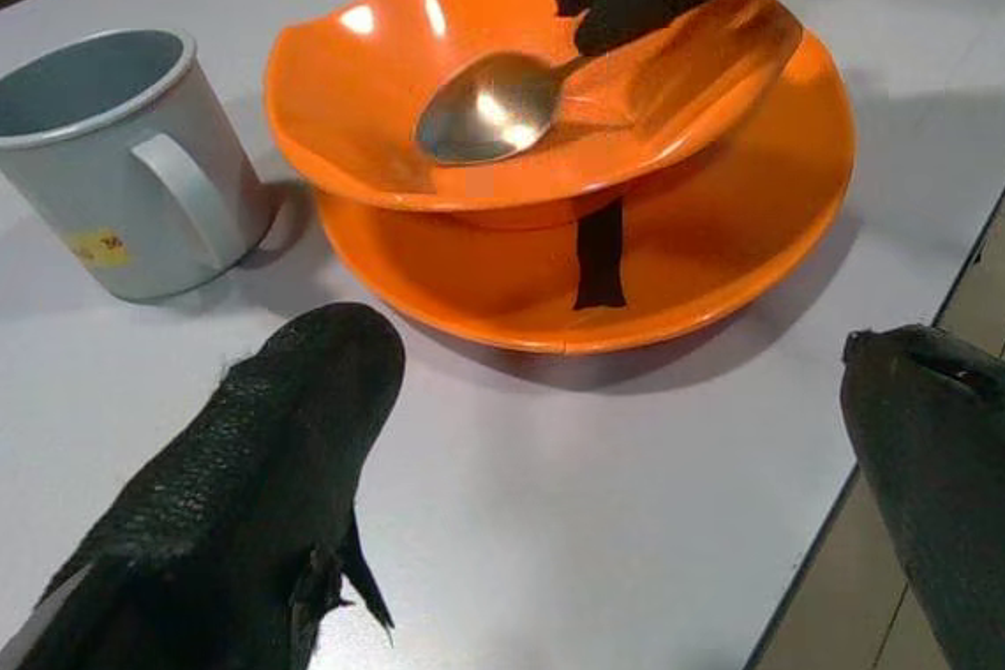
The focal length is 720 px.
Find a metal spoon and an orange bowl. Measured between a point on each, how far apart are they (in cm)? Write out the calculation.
Metal spoon: pixel (498, 106), depth ≈ 28.7 cm
Orange bowl: pixel (351, 80), depth ≈ 28.9 cm
Offset across the image ≈ 6.0 cm
Depth offset = 28.9 - 28.7 = 0.2 cm
Total distance = sqrt(offset across the image^2 + depth offset^2) = sqrt(6.0^2 + 0.2^2) = 6.0 cm
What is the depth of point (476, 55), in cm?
30.8
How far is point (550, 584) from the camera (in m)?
0.188
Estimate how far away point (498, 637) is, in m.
0.181
